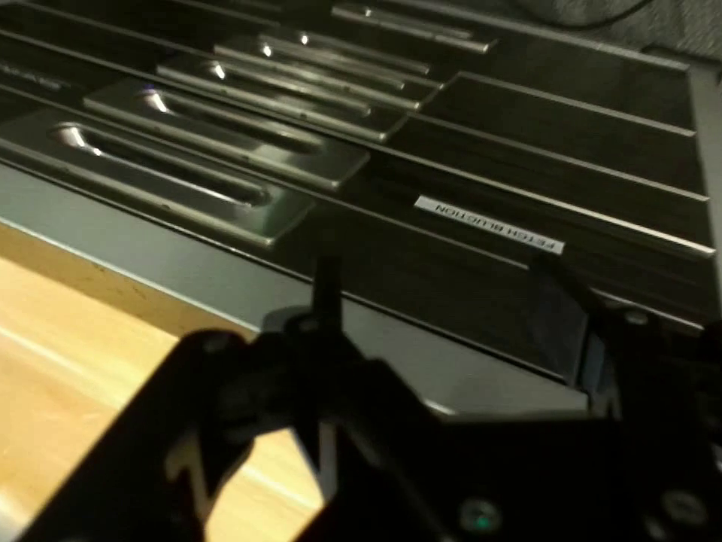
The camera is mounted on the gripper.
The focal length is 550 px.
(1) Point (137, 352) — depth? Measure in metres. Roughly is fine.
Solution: 0.26 metres
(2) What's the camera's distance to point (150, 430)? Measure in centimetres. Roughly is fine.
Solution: 9 centimetres
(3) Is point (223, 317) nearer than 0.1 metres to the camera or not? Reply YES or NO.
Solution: NO
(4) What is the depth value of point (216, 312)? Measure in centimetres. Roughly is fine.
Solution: 24 centimetres
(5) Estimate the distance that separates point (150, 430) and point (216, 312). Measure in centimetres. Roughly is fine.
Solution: 15 centimetres
